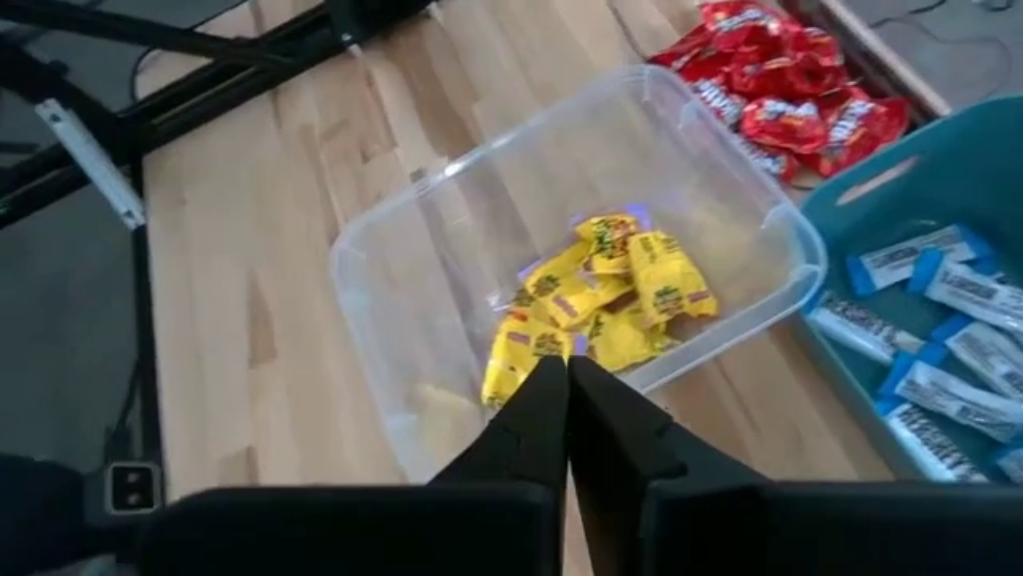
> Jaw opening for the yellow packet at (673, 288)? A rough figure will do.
My estimate is 5 cm.
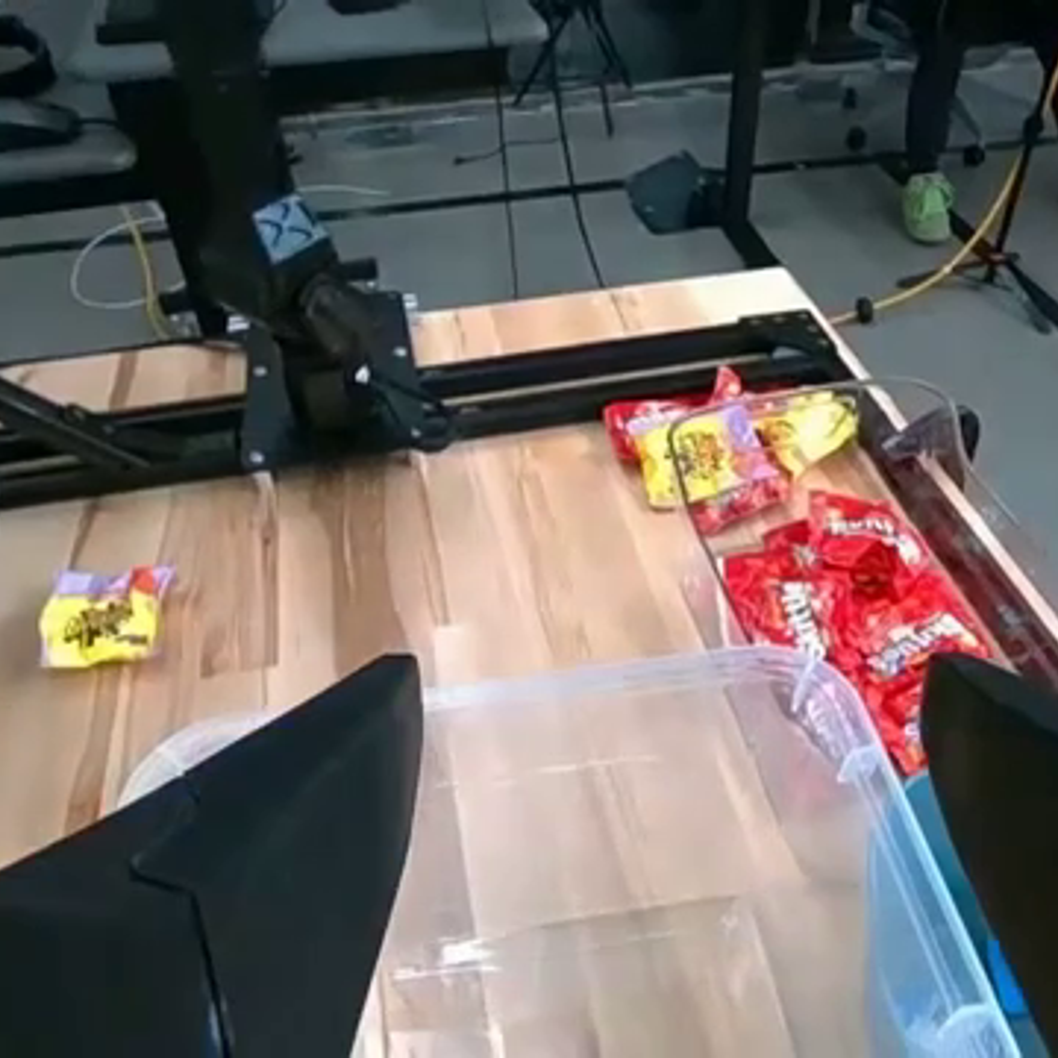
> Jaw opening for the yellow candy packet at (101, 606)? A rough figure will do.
My estimate is 7 cm.
